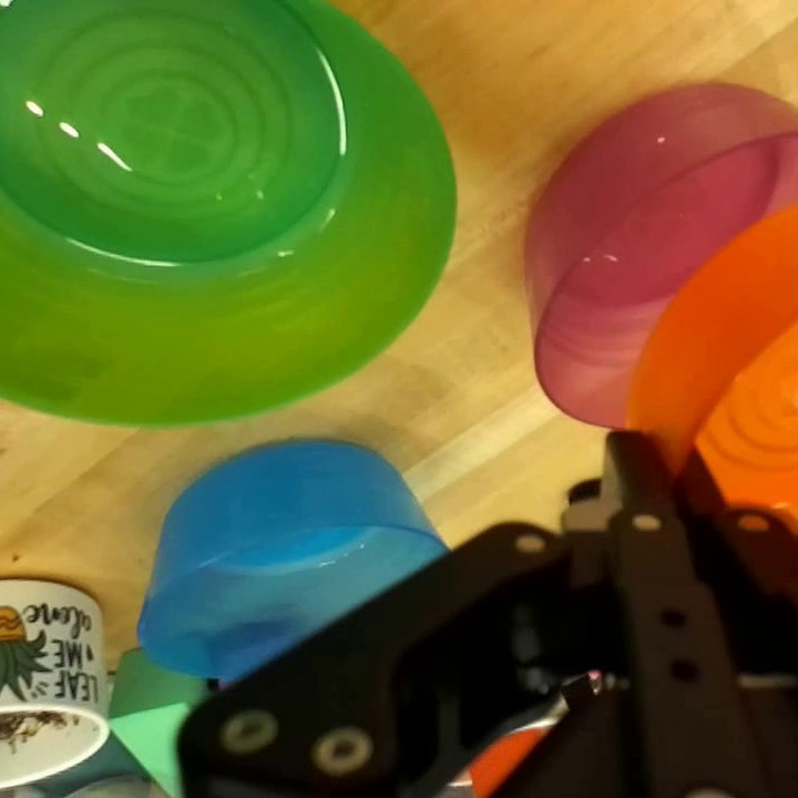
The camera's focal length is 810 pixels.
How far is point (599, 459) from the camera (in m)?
0.390
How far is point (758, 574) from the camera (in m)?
0.112
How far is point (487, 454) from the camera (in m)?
0.357
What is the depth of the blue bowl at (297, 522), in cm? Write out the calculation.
Real size: about 10.6 cm
Edge pixels: (137, 627), (395, 470)
Size in pixels = sqrt((395 - 137)^2 + (627 - 470)^2) = 302 px
Depth = focal length * real size / size in pixels = 810 * 10.6 / 302 = 28.4 cm
